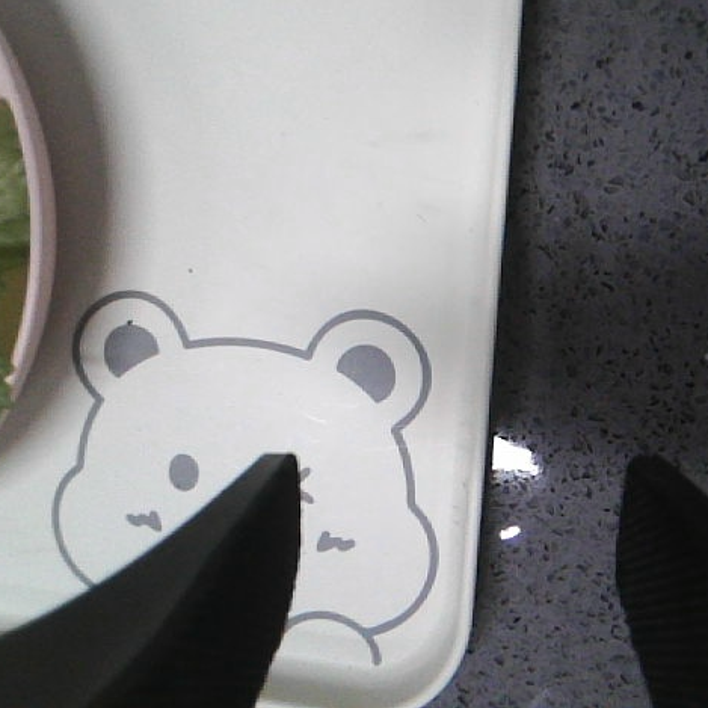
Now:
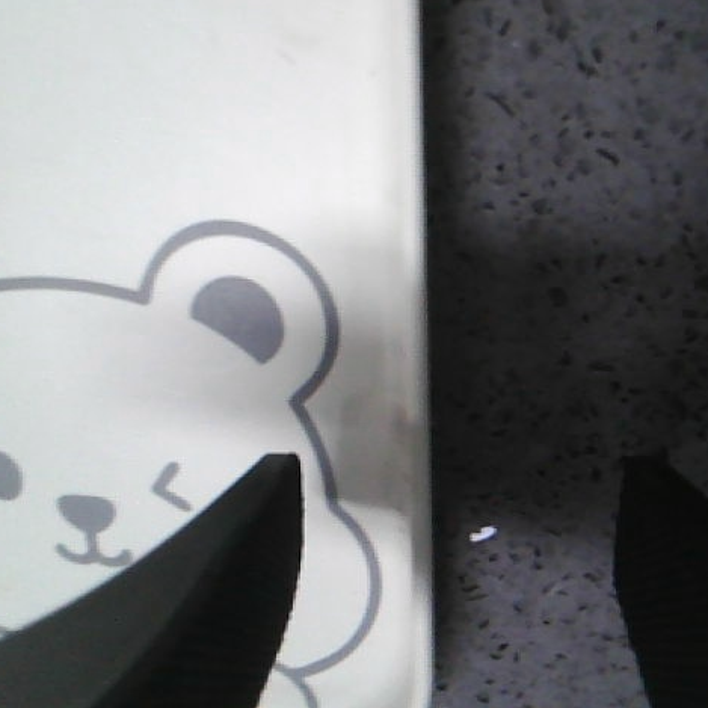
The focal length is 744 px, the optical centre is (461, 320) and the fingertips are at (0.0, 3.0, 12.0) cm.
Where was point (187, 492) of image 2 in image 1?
[312, 490]
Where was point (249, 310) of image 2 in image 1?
[374, 367]
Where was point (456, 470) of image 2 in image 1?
[496, 485]
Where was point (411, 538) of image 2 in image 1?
[463, 529]
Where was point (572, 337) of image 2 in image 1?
[579, 397]
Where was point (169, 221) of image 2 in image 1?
[332, 308]
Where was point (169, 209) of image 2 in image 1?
[333, 301]
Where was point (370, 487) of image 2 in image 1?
[438, 490]
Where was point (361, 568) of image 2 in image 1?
[425, 550]
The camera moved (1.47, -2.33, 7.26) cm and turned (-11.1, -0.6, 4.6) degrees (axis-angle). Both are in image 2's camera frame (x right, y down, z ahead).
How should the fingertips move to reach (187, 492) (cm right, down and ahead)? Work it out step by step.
Match in image 1: (312, 490)
Lens distortion: small
Corrected for the turn = (312, 490) rotated by (11.1, 0.6, -4.6) degrees = (332, 354)
Parallax in x = 332 − 187 = 145 px
Pixels from centre = 332 − 461 = -129 px
Depth = (focal length × move right − pixels from centre × move ahead) ÷ parallax = (744 × 1.47 − (-129) × 7.26) ÷ 145 = (1093.68 − (-936.54)) ÷ 145 = 2030.22 ÷ 145 = 14.0 cm
Right of the camera = (x − centre x) × depth ÷ focal length = (187 − 461) × 14.0 ÷ 744 = -5.2 cm
Down from the camera = (y − centre y) × depth ÷ focal length = (492 − 320) × 14.0 ÷ 744 = 3.2 cm
Offset = (right, down, depth) − fingertips = (-5.2, 3.2, 14.0) − (0.0, 3.0, 12.0) = (-5.2, 0.2, 2.0) cm
If I closed now, would that point be between the fingertips? no
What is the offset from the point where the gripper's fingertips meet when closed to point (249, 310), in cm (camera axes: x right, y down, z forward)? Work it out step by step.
Match in image 1: (374, 367)
Lens distortion: small
Corrected for the turn = (374, 367) rotated by (11.1, 0.6, -4.6) degrees = (380, 229)
Parallax in x = 380 − 249 = 131 px
Pixels from centre = 380 − 461 = -81 px
Depth = (focal length × move right − pixels from centre × move ahead) ÷ parallax = (744 × 1.47 − (-81) × 7.26) ÷ 131 = (1093.68 − (-588.06)) ÷ 131 = 1681.74 ÷ 131 = 12.8 cm
Right of the camera = (x − centre x) × depth ÷ focal length = (249 − 461) × 12.8 ÷ 744 = -3.6 cm
Down from the camera = (y − centre y) × depth ÷ focal length = (310 − 320) × 12.8 ÷ 744 = -0.2 cm
Offset = (right, down, depth) − fingertips = (-3.6, -0.2, 12.8) − (0.0, 3.0, 12.0) = (-3.6, -3.2, 0.8) cm
If I closed now, would that point be between the fingertips? no
